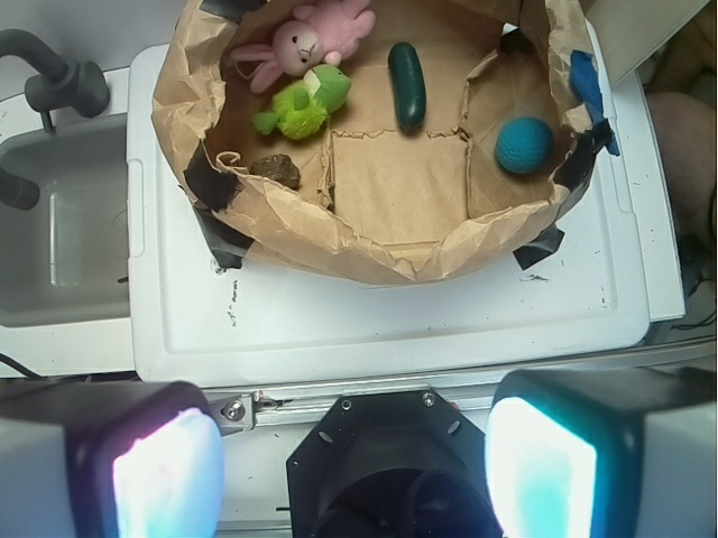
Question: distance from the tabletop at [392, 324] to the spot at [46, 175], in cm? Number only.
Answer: 36.8

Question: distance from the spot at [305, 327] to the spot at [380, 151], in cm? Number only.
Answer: 15.8

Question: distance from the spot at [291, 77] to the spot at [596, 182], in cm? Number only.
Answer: 27.3

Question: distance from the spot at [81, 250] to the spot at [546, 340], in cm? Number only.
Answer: 42.5

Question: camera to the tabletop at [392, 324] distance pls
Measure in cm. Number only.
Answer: 29.7

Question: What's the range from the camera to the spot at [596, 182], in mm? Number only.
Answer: 303

